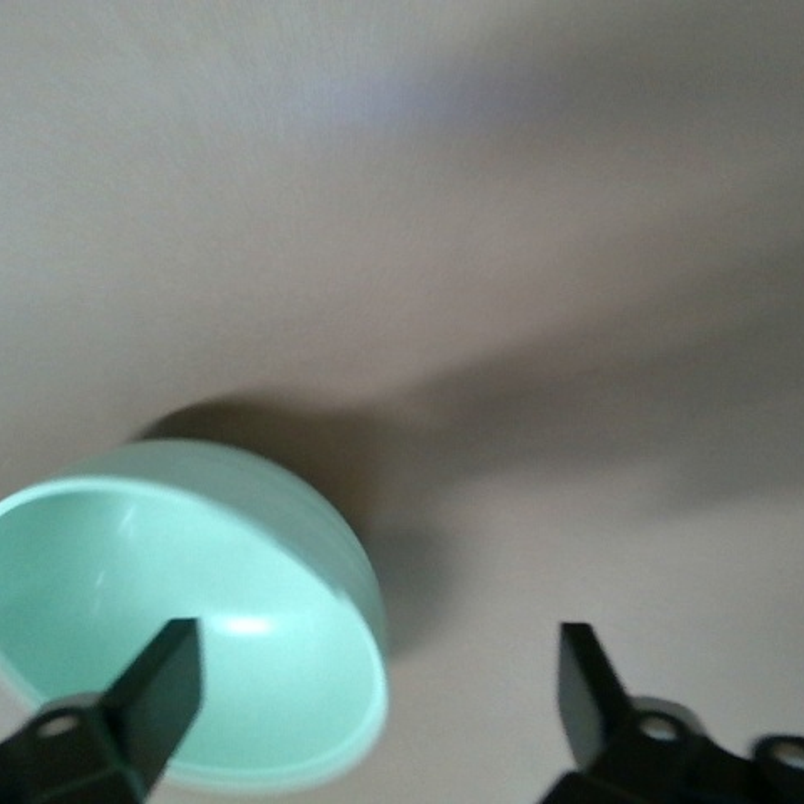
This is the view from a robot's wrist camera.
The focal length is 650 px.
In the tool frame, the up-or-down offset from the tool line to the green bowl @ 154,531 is 0.006 meters up.
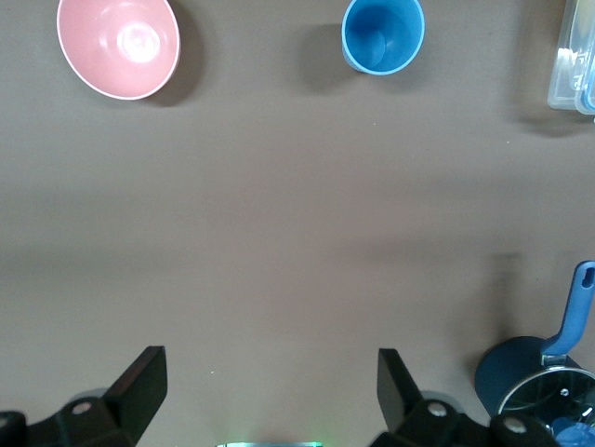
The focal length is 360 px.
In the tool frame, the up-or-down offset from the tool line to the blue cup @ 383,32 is 0.264 meters up.
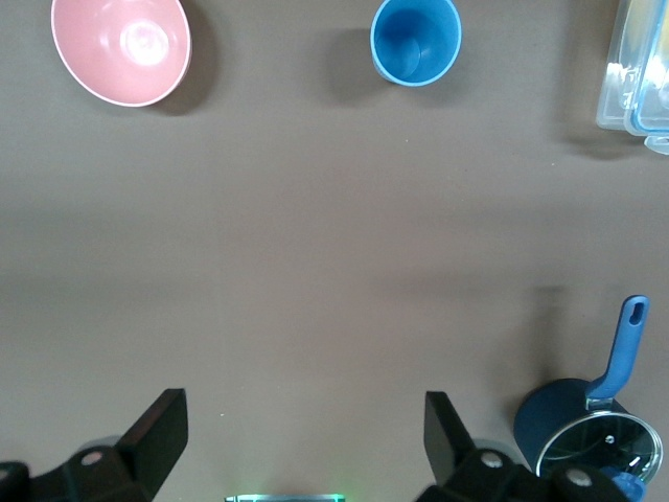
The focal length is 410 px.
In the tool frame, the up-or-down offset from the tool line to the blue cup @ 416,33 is 0.267 meters up.
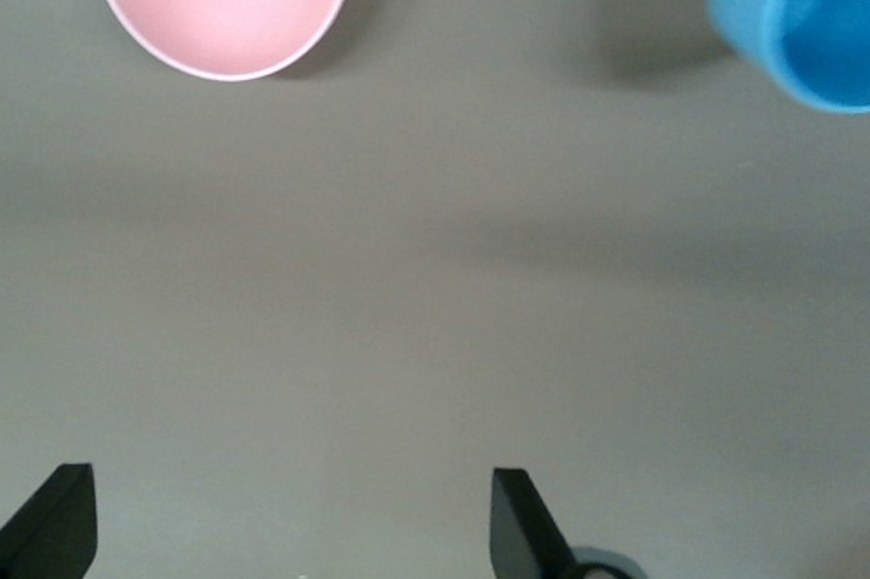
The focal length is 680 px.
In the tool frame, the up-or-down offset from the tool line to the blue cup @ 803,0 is 0.163 meters up.
